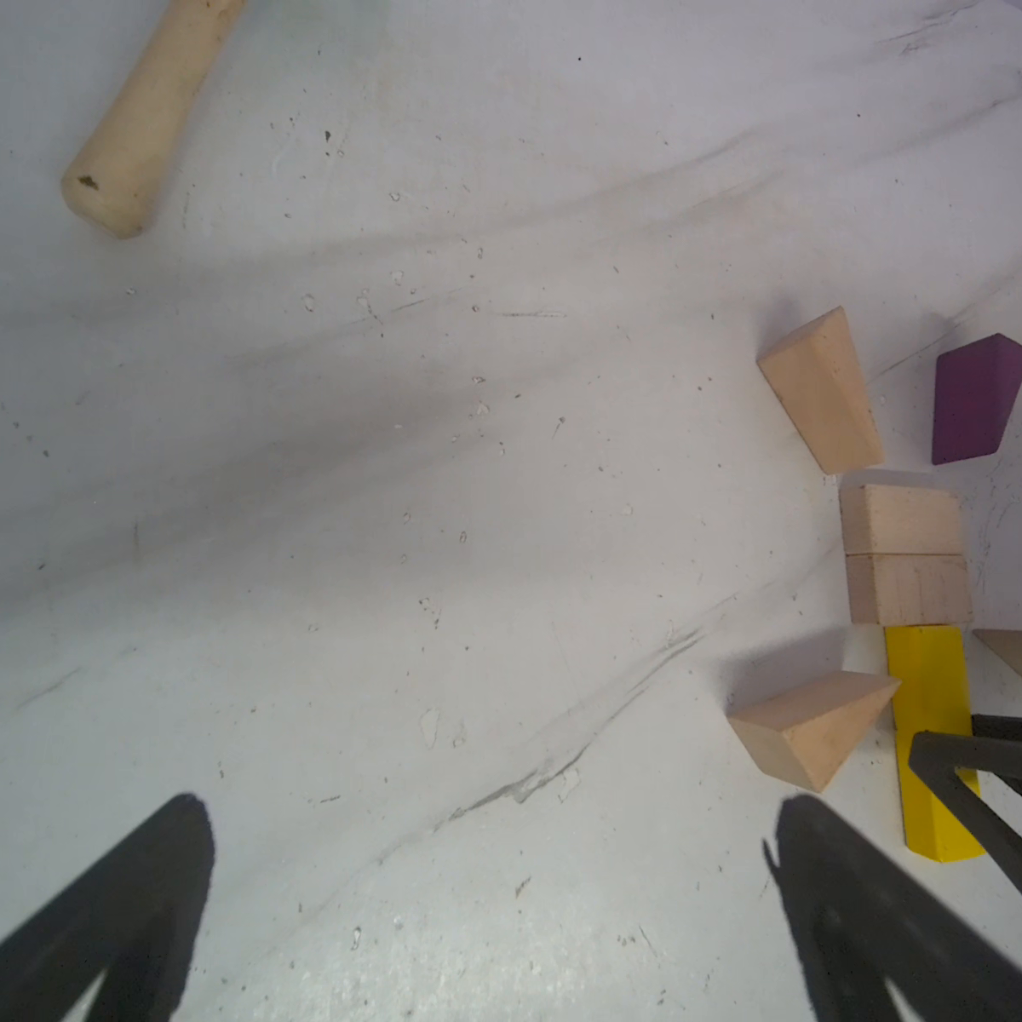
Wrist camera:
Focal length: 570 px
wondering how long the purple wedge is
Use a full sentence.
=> The length of the purple wedge is about 5.7 cm.
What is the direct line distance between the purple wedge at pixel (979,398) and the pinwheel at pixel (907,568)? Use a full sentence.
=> The segment joining the purple wedge and the pinwheel has a length of 9.3 cm.
